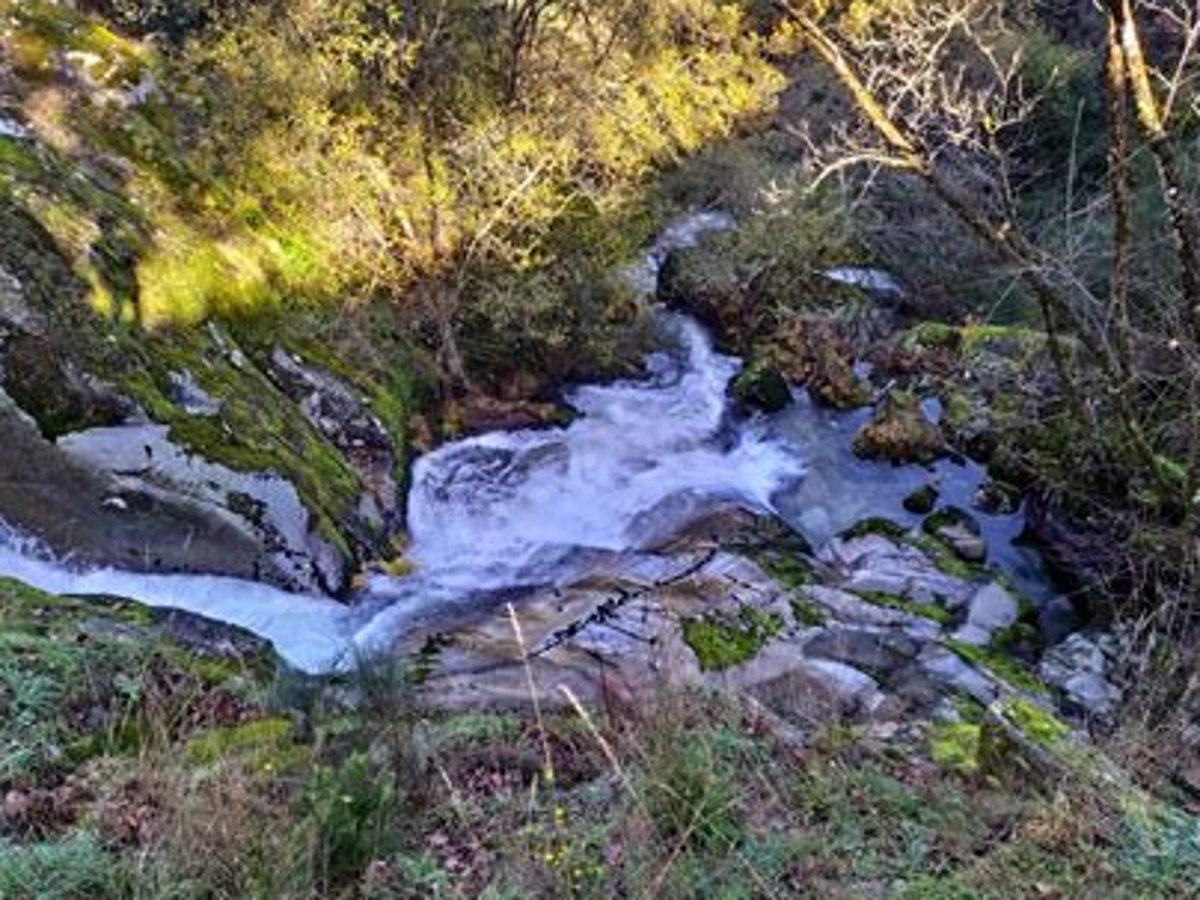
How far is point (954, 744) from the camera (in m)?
4.920
